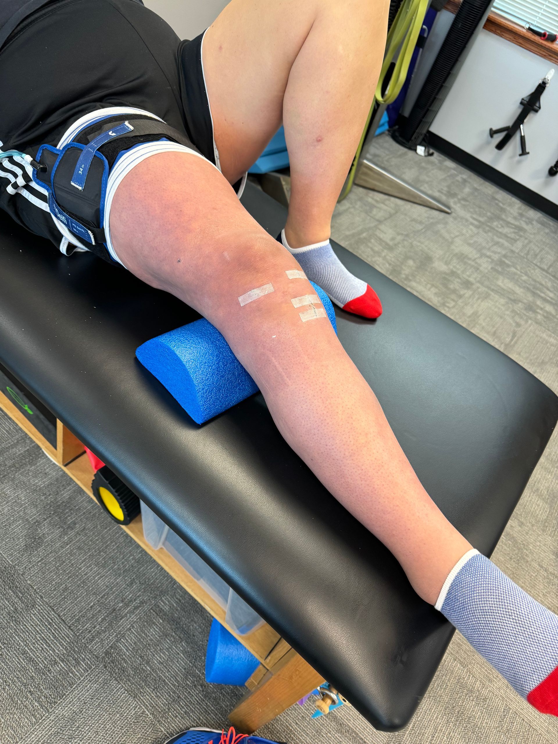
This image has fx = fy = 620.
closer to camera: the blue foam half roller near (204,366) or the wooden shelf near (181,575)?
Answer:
blue foam half roller
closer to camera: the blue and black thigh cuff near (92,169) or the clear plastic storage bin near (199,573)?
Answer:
blue and black thigh cuff
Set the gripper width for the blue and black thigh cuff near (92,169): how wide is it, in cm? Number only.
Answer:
11.2
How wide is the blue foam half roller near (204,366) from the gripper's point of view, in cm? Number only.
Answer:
14.8
